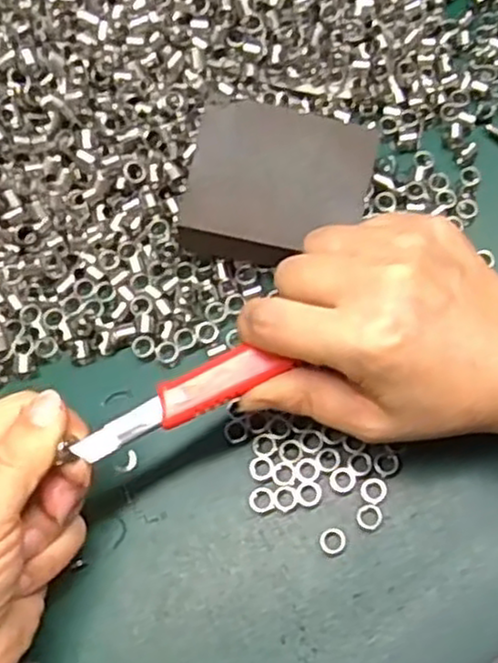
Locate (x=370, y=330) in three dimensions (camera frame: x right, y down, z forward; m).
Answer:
(0.041, 0.000, 0.239)

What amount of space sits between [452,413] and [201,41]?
0.747 feet

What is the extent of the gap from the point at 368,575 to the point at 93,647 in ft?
0.379

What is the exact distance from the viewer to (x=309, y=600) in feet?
0.983

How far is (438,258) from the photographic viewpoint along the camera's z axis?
0.253 m

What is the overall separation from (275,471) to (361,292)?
0.103 m

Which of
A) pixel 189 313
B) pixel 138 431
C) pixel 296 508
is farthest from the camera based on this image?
pixel 189 313

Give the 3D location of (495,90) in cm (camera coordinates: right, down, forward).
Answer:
(13.0, -12.5, 37.0)

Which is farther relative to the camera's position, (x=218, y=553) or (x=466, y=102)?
(x=466, y=102)

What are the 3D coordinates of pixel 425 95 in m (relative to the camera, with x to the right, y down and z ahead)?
(0.092, -0.120, 0.367)

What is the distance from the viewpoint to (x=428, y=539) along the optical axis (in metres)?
0.302

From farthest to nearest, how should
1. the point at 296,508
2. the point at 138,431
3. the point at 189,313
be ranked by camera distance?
the point at 189,313, the point at 296,508, the point at 138,431

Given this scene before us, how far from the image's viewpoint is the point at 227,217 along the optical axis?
0.319 meters

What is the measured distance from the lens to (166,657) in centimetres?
30.0

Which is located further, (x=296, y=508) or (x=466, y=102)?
(x=466, y=102)

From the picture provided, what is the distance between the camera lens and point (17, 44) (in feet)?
1.180

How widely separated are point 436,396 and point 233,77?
20.7 cm

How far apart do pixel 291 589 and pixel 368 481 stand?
55 mm

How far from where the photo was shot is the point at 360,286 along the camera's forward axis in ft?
0.809

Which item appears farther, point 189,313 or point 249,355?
point 189,313

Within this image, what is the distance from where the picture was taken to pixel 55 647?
303 mm

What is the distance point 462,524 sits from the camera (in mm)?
301

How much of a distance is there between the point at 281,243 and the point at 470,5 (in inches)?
7.70
